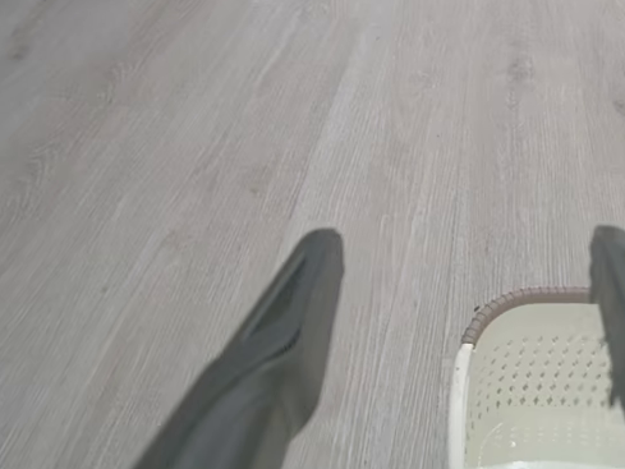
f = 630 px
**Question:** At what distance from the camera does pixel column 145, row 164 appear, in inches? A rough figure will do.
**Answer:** It's 33 in away.

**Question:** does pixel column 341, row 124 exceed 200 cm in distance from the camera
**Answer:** No.

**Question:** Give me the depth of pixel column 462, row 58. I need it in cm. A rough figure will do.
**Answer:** The depth is 98 cm.

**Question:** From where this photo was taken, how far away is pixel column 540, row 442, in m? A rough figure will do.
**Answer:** The camera is 0.53 m from pixel column 540, row 442.

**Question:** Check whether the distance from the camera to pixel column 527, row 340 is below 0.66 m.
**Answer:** Yes.

